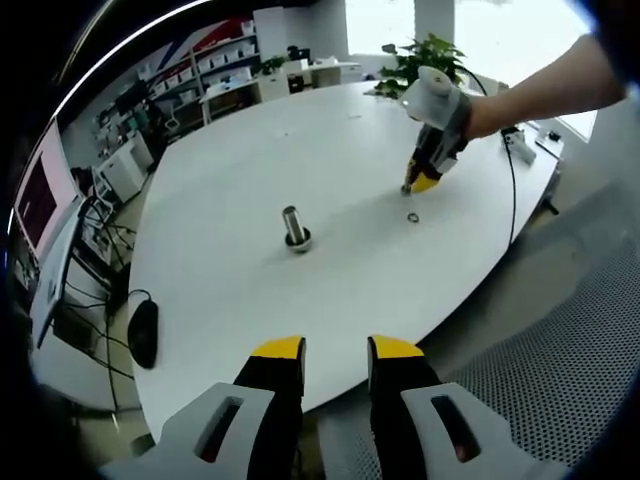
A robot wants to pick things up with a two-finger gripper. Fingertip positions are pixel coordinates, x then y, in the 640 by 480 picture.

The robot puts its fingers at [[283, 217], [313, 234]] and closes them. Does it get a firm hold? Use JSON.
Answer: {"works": true}

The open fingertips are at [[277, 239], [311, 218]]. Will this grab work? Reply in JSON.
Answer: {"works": true}

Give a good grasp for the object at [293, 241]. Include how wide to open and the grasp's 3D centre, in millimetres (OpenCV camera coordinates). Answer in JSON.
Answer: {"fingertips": [[279, 234], [310, 224]], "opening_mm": 40, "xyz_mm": [-48, -19, 268]}

